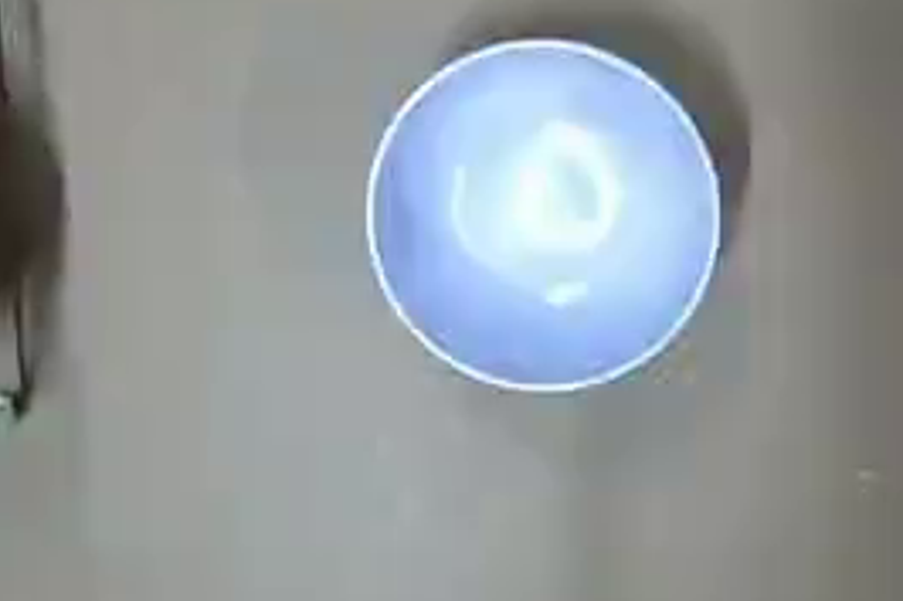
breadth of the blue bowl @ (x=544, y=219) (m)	0.138
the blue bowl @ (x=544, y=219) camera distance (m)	0.551
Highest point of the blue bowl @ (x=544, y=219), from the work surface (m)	0.040
